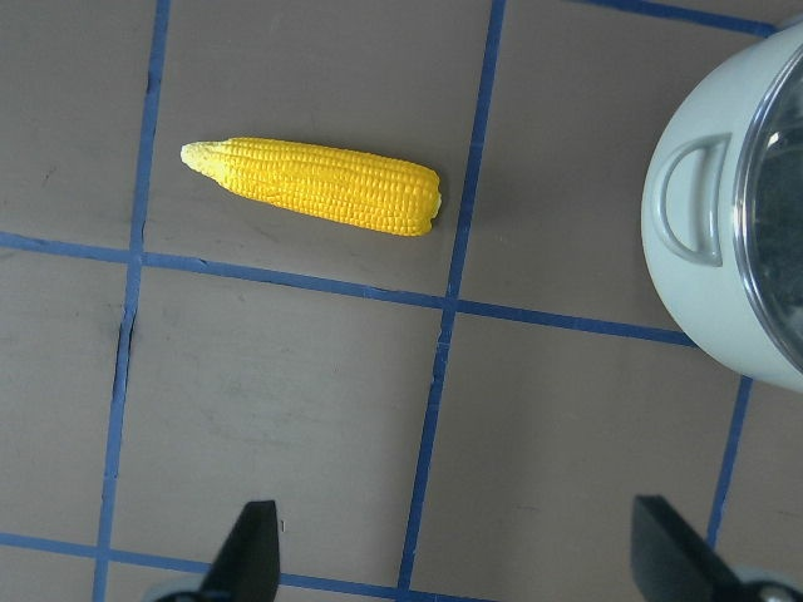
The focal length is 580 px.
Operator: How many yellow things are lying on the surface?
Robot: There is just one yellow thing.
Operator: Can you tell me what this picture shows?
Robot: An ear of corn lies on a brownish-grey tiled surface with blue lines, next to a white pot with a glass lid, with dark gripper fingers at the bottom edge.
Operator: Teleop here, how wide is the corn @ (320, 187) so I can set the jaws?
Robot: ~0.047 m
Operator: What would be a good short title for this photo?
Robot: Corn and Pot on Tiles
